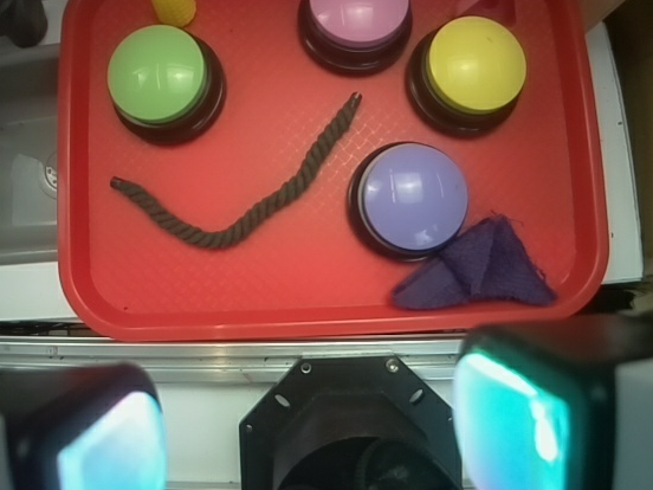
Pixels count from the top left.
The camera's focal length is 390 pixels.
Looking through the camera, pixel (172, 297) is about 288 mm away.
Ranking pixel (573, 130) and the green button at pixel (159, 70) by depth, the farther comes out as pixel (573, 130).
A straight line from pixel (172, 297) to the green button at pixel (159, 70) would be 163 mm long.
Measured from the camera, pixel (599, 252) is 295 mm away.
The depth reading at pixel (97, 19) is 299 mm.
